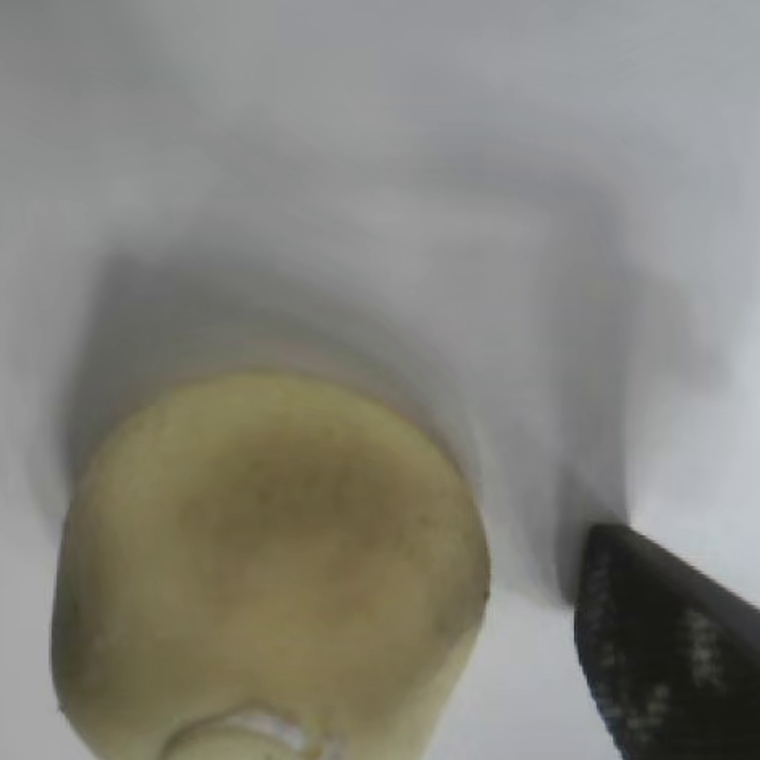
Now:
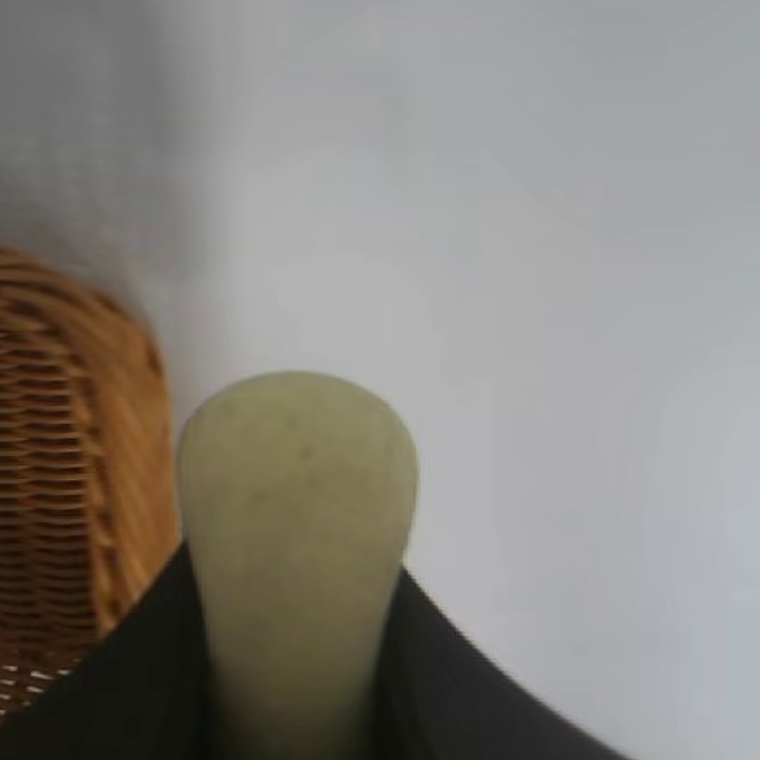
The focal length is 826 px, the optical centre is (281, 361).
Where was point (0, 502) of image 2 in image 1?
out of view
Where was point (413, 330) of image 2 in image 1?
[14, 276]
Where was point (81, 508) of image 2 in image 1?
out of view
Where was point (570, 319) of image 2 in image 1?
[316, 194]
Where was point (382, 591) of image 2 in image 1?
on the gripper
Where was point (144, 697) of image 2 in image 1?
on the gripper
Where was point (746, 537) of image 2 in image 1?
[749, 563]
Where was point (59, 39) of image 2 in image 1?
out of view
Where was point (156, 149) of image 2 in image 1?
out of view
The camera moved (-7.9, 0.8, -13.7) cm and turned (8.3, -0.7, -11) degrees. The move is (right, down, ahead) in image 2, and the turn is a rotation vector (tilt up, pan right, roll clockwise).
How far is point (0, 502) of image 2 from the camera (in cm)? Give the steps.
In image 1: out of view, so can't triangulate
Depth by eye ≈ 29.8 cm
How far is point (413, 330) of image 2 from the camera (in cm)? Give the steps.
In image 1: (14, 276)
Lens distortion: small
Without the rotation = (14, 276) rotated by (-8.3, 0.7, 11) degrees = (37, 348)
Disparity in x = 37 − 413 = -376 px
Pixels from centre = 37 − 281 = -244 px
Depth = (focal length × move right − pixels from centre × move ahead) ÷ disparity = (826 × (-7.9) − (-244) × (-13.7)) ÷ (-376) = (-6525.4 − 3342.8) ÷ (-376) = -9868.2 ÷ (-376) = 26.2 cm
